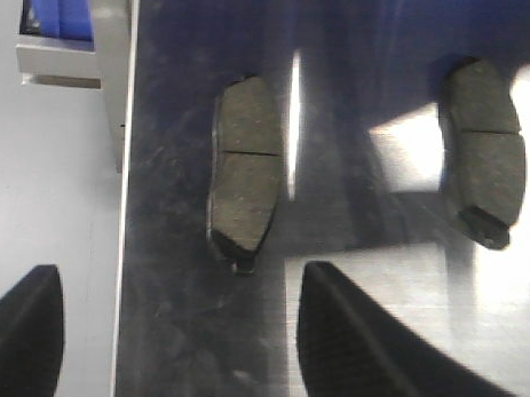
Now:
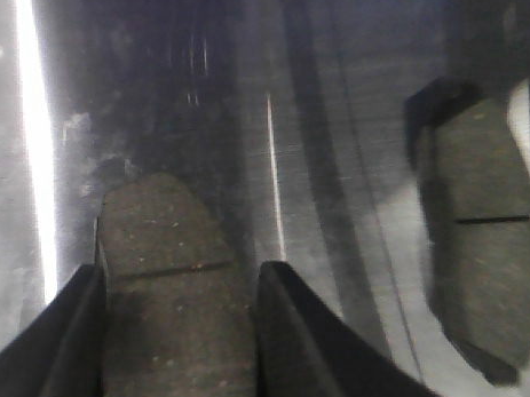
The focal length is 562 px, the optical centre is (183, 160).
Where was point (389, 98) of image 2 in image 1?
[417, 55]
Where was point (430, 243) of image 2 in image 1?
[446, 150]
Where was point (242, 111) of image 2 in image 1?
[314, 52]
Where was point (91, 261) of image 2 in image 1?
[205, 129]
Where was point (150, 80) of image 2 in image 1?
[253, 27]
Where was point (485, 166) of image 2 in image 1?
[484, 98]
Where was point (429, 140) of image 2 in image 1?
[445, 81]
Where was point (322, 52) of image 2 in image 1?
[371, 23]
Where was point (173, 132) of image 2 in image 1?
[266, 59]
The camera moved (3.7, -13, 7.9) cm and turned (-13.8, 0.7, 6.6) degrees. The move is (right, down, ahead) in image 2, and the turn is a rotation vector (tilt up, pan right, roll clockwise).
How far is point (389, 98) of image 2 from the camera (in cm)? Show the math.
In image 1: (417, 55)
Lens distortion: small
Without the rotation = (417, 55) rotated by (13.8, -0.7, -6.6) degrees = (406, -123)
Parallax in y = -123 - 98 = -221 px
Pixels from centre = -123 - 160 = -283 px
Depth = (focal length × move down - pixels from centre × move ahead) / parallax = (562 × (-13) - (-283) × 7.9) / (-221) = (-7306 - (-2235.7)) / (-221) = -5070.3 / (-221) = 22.9 cm
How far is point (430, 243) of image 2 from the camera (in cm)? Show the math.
In image 1: (446, 150)
Lens distortion: small
Without the rotation = (446, 150) rotated by (13.8, -0.7, -6.6) degrees = (437, -19)
Parallax in y = -19 - 243 = -262 px
Pixels from centre = -19 - 160 = -179 px
Depth = (focal length × move down - pixels from centre × move ahead) / parallax = (562 × (-13) - (-179) × 7.9) / (-262) = (-7306 - (-1414.1)) / (-262) = -5891.9 / (-262) = 22.5 cm
